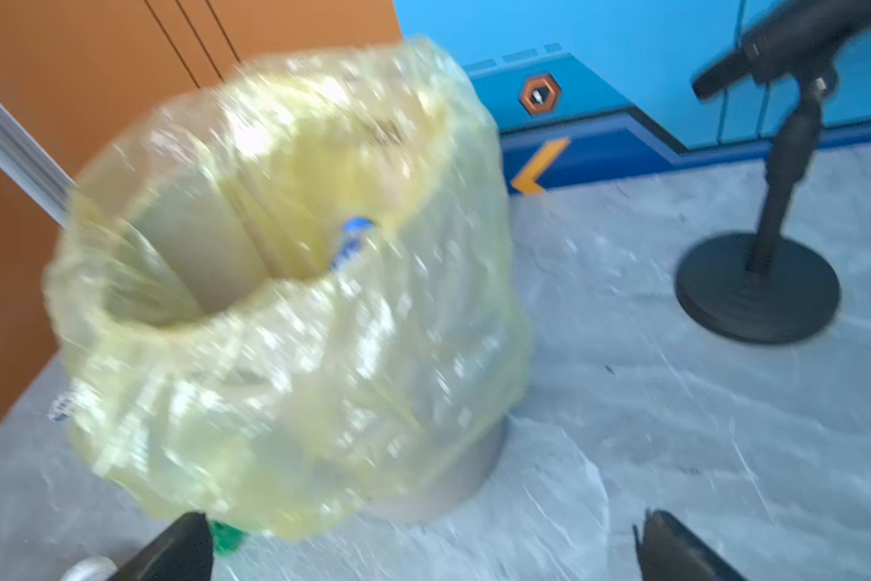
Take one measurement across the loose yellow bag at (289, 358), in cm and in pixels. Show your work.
Physical size ≈ 26.6 cm
Endpoints: (243, 66), (318, 534)
Size in the image = √((318 - 243)² + (534 - 66)²) = 474 px
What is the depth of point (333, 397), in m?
0.16
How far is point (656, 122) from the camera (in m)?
0.49
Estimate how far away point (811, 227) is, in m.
0.41
